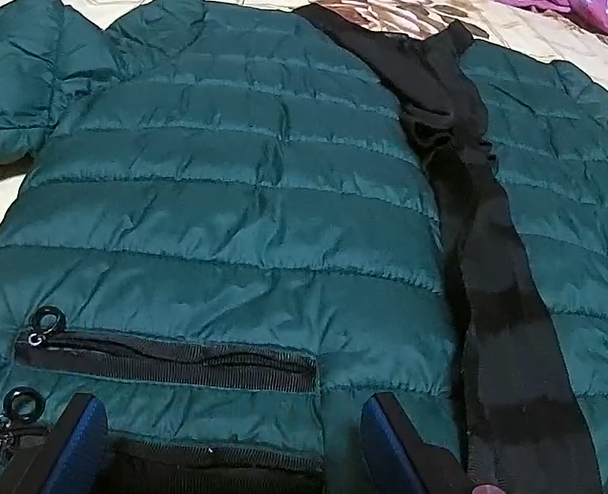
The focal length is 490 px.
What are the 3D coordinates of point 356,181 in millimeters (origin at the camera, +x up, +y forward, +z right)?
(32, 238, 26)

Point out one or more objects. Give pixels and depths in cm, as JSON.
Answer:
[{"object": "zipped pocket", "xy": [172, 362], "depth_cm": 15.9}, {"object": "dark green quilted jacket", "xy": [236, 188], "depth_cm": 22.0}, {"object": "black lining strip", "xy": [496, 267], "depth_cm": 20.3}]

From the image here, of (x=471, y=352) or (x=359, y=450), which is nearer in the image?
(x=359, y=450)

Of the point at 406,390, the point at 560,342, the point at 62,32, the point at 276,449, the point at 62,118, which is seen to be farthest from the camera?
the point at 62,32

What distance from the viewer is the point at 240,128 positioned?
0.858 feet

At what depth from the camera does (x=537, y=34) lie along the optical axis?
0.603 metres

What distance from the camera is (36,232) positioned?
18.7 cm

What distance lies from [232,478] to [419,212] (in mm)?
154

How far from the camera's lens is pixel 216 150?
24.0 centimetres

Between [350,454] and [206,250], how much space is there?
100mm

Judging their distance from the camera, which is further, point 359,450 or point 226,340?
point 226,340

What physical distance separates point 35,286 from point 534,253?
0.226m

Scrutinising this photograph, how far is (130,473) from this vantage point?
0.418ft

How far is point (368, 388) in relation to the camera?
15.8 cm

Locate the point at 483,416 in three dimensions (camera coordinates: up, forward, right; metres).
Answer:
(-0.054, 0.146, 0.061)

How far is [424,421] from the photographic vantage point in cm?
14.9

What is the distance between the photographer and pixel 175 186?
0.710 ft

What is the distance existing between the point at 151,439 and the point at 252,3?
1.621ft
